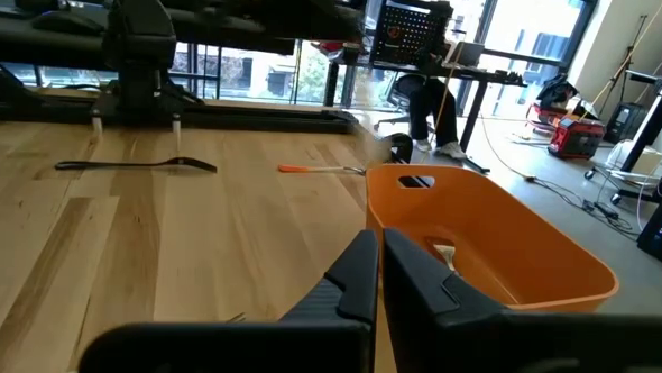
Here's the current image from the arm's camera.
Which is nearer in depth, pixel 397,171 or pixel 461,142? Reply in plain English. Pretty sure it's pixel 397,171.
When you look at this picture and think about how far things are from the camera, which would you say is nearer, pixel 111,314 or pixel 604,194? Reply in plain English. Pixel 111,314 is in front.
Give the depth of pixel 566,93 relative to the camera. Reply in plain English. About 13.4 ft.
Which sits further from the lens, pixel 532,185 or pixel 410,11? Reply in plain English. It would be pixel 532,185.
